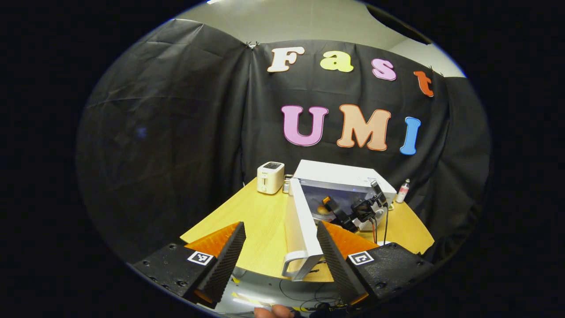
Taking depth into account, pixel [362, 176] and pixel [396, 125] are 22.4 in apart.
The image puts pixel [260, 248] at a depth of 15.8 in.
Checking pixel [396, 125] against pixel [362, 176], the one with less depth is pixel [362, 176].
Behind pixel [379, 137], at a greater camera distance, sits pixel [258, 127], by 10.8 in.
